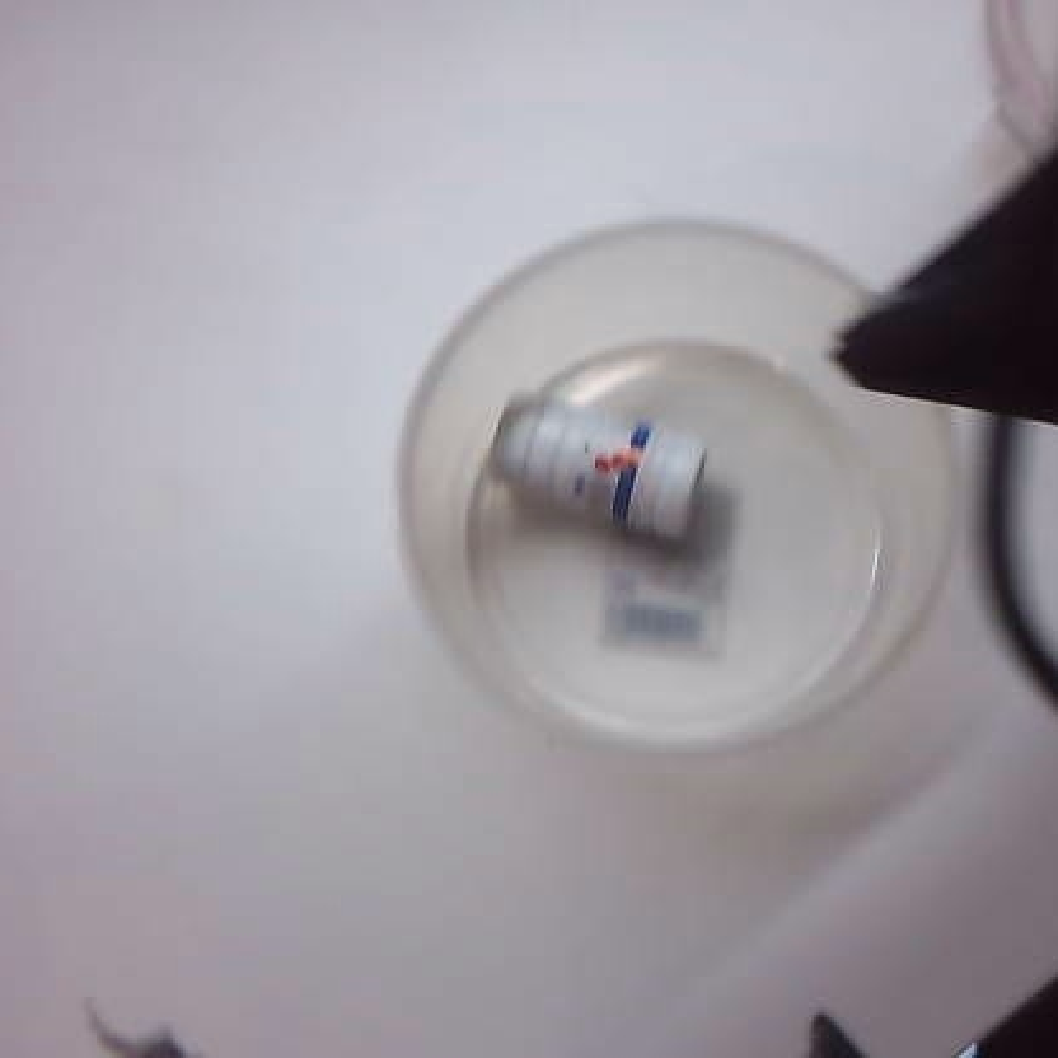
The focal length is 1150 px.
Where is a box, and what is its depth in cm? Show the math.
Location: (675, 481)
Endpoints: (492, 439), (699, 498)
Apparent span = sqrt((699 - 492)**2 + (498 - 439)**2) = 215 px
Real span ~ 6.7 cm
Distance from the camera = focal length * real span / apparent span = 1150 * 6.7 / 215 = 35.8 cm
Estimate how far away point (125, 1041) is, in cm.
36.9
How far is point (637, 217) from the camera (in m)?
0.398
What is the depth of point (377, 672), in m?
0.381
